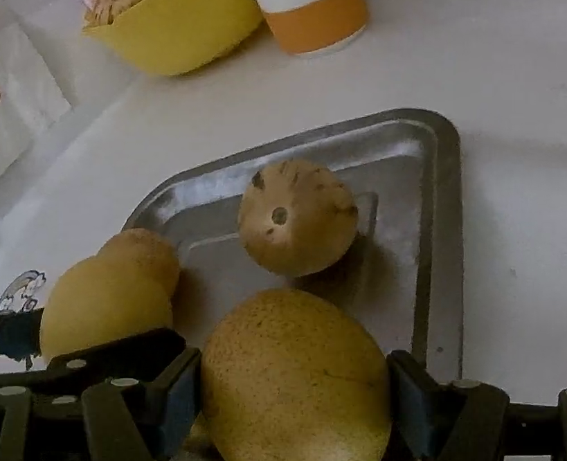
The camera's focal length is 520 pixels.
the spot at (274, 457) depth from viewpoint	4.2 in
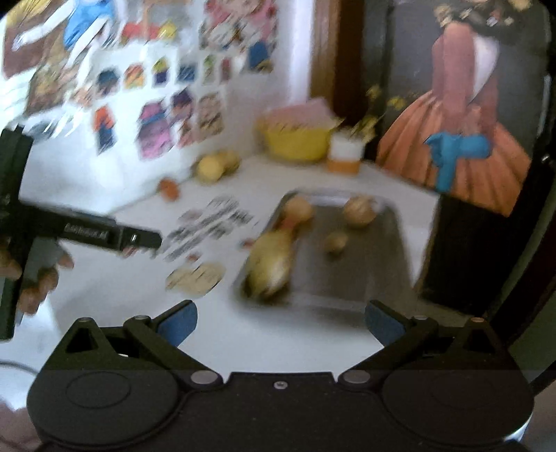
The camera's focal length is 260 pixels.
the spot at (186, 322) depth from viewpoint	4.3 in
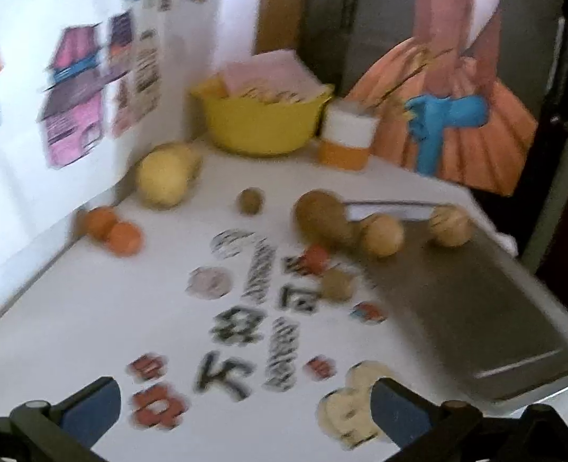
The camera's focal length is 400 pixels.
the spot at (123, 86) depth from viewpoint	12.9 in
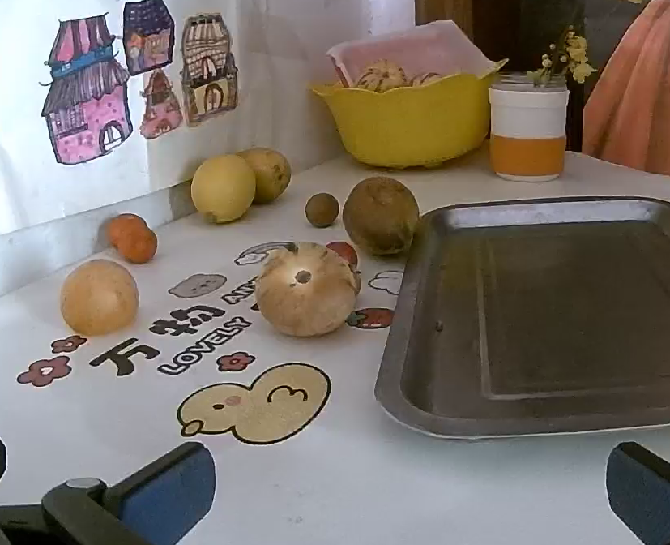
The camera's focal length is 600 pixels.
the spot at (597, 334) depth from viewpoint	11.1 in
